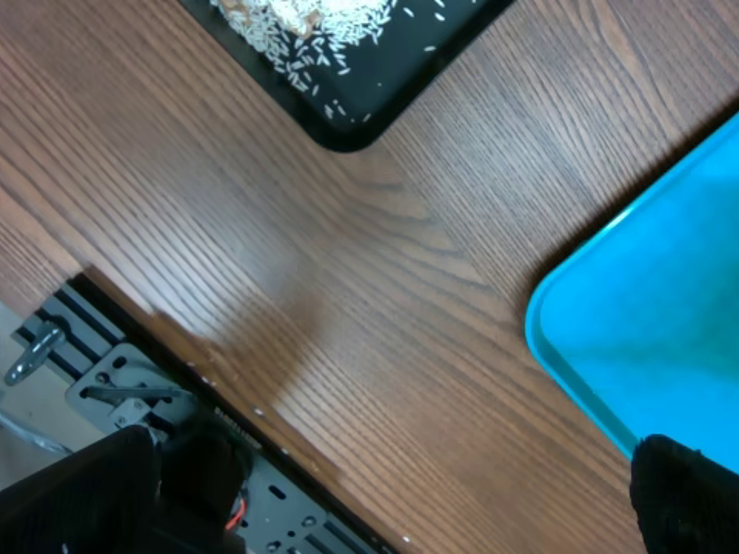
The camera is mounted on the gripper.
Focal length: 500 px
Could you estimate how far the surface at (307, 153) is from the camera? Approx. 32.6 centimetres.
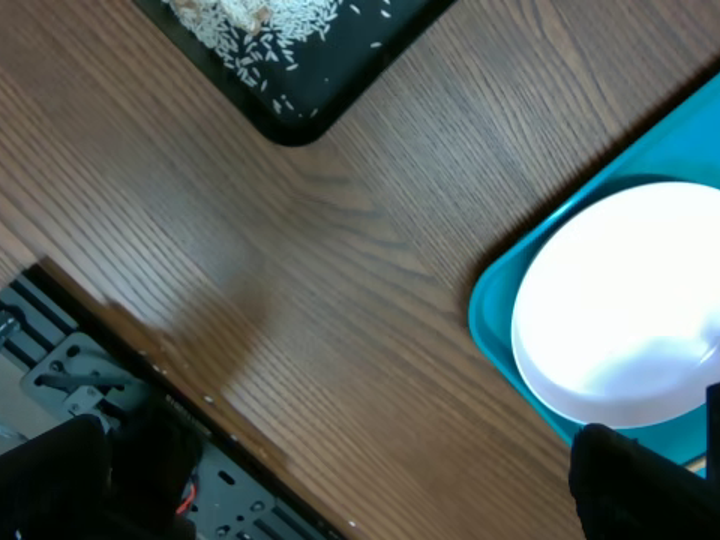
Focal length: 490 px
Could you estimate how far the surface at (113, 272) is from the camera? Approx. 33.8 centimetres.
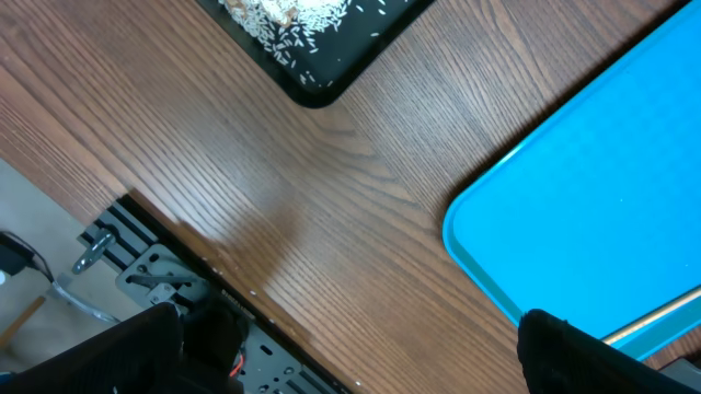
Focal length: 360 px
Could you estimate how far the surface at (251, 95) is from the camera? Approx. 31.8 centimetres.
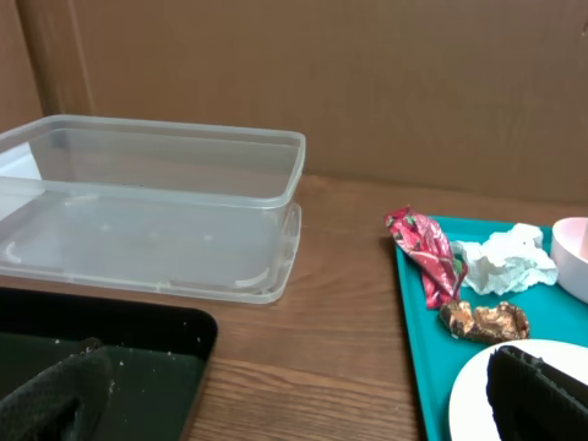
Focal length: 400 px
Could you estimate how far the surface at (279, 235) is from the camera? Approx. 33.7 centimetres.
